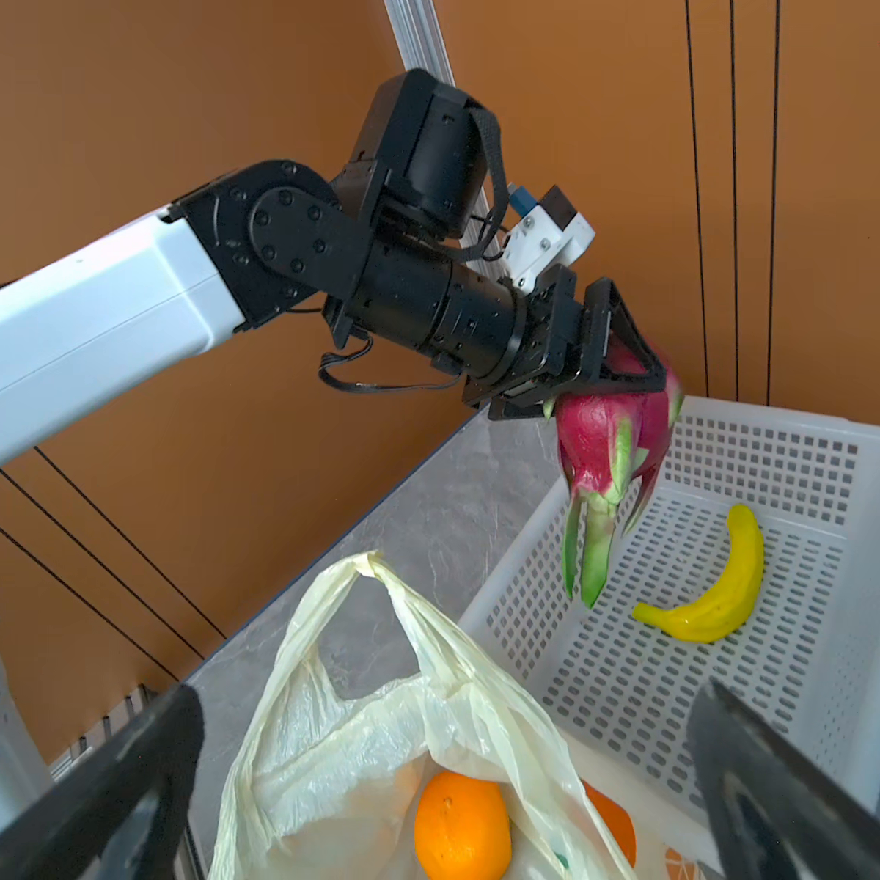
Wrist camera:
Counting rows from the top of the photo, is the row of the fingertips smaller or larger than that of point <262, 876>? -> smaller
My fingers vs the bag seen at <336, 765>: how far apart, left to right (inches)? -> 2.4 inches to the left
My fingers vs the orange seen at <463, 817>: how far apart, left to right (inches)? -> 0.6 inches to the right
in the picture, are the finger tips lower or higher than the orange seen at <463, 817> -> higher
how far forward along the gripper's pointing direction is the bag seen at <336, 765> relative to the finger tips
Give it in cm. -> 11.2 centimeters
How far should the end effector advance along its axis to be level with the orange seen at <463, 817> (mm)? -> 137 millimeters
